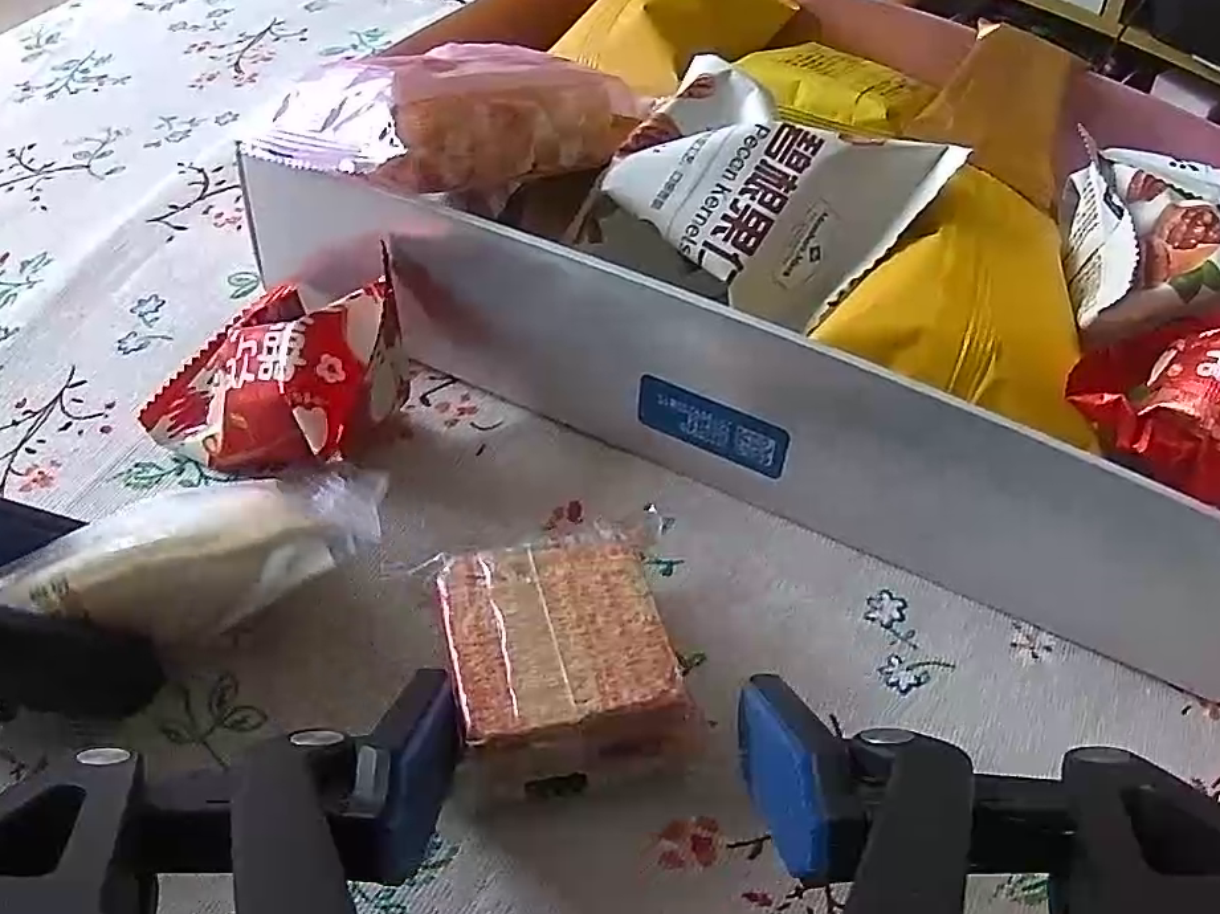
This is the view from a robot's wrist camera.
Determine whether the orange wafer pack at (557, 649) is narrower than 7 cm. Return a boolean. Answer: True
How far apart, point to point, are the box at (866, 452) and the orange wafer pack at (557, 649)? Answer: 7.3 cm.
